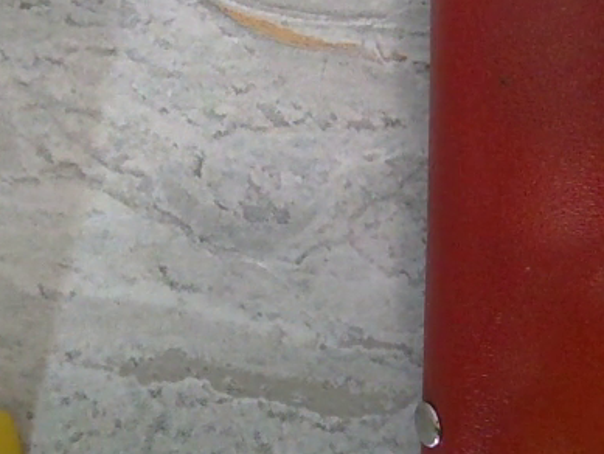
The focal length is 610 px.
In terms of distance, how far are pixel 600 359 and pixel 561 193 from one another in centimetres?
2.6

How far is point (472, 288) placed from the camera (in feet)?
0.29

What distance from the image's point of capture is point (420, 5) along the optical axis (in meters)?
0.10

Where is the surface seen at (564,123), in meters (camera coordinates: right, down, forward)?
(0.036, -0.014, 0.084)

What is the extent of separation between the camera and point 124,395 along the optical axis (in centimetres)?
9.7

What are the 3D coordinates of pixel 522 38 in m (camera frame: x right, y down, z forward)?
(0.030, -0.026, 0.083)

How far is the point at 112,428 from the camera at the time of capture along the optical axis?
0.10 meters

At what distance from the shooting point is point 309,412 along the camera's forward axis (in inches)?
3.96

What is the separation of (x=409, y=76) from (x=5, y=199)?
0.07 metres

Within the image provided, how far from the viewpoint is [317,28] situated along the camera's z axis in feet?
0.32

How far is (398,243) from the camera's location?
0.10 metres

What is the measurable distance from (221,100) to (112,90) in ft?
0.06

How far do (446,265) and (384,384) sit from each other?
0.083ft

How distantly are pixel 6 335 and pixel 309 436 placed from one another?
50mm

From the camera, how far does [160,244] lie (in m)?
0.10

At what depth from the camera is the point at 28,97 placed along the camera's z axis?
93 millimetres

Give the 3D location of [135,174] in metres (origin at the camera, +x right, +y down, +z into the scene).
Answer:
(-0.026, -0.008, 0.096)

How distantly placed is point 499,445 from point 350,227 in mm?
40
